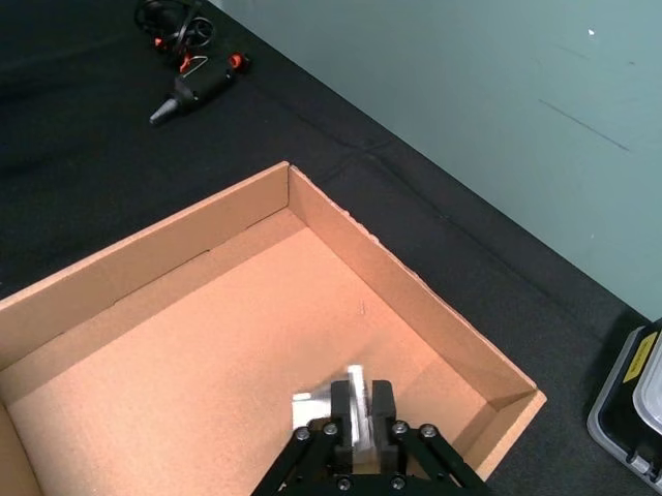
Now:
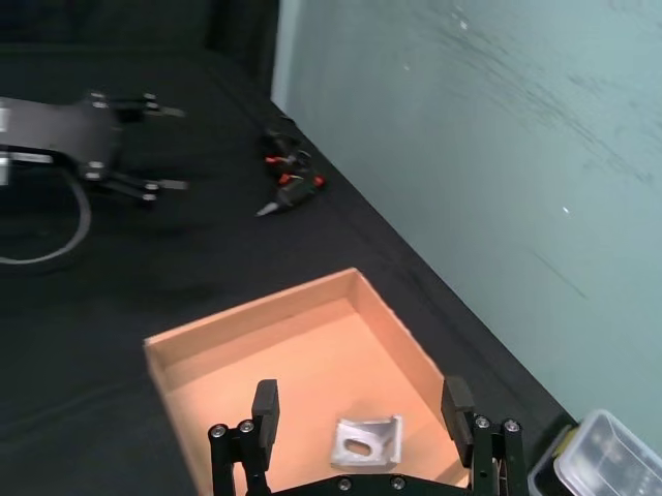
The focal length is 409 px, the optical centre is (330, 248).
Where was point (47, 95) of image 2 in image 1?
out of view
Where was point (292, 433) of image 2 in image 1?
[216, 426]
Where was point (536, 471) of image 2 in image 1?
[601, 407]
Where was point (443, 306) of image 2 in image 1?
[433, 194]
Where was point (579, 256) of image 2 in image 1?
[614, 96]
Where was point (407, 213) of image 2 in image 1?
[385, 98]
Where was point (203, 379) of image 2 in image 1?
[70, 373]
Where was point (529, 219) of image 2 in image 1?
[538, 62]
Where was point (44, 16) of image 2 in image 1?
out of view
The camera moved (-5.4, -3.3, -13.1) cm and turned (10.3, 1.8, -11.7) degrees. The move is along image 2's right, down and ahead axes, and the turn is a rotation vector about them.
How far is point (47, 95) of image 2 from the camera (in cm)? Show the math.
In image 1: out of view, so can't triangulate
Depth by eye ≈ 53.3 cm
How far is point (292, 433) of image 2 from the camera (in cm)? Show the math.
In image 1: (216, 426)
Lens distortion: small
Corrected for the turn = (216, 426) rotated by (-10.3, -1.8, 11.7) degrees = (145, 491)
Parallax in x = 145 - 292 = -147 px
Pixels from centre = 145 - 330 = -185 px
Depth = (focal length · move right - pixels from centre · move ahead) / parallax = (409 · (-5.4) - (-185) · (-13.1)) / (-147) = (-2208.6 - 2423.5) / (-147) = -4632.1 / (-147) = 31.5 cm
